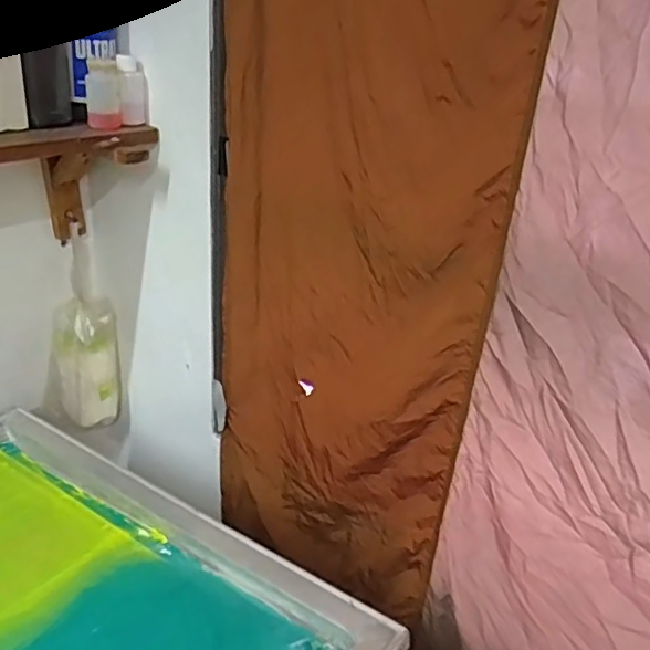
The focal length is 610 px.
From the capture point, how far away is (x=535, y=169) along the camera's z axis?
0.565 meters

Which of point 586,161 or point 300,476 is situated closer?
point 586,161

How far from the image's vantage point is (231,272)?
0.896 meters

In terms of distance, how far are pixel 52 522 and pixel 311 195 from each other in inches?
19.82

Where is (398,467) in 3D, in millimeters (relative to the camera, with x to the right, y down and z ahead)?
(95, 184, 797)

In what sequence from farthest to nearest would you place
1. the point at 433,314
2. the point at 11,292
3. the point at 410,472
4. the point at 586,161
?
1. the point at 11,292
2. the point at 410,472
3. the point at 433,314
4. the point at 586,161

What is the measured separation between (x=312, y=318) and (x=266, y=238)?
0.125 meters

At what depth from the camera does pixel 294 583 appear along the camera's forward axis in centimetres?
62.4

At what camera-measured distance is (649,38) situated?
1.549 feet

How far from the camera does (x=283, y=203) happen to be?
79.6 cm

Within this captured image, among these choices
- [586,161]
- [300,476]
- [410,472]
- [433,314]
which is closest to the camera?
[586,161]

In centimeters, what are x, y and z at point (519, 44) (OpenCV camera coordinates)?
(17.2, -24.9, 54.6)

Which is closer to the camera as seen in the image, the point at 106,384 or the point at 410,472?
the point at 410,472

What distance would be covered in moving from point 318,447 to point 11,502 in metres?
0.396

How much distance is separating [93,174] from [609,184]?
0.812 metres

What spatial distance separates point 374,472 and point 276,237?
0.342 m

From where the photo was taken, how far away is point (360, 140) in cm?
68.8

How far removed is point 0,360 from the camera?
41.07 inches

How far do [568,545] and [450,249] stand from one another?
12.92 inches

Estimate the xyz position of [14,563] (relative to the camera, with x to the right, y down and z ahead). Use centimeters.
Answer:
(-34.3, 26.4, 68.0)

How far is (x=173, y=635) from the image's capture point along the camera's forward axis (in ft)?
1.959

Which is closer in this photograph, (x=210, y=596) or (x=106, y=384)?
(x=210, y=596)

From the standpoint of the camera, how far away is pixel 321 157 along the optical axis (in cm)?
73.4
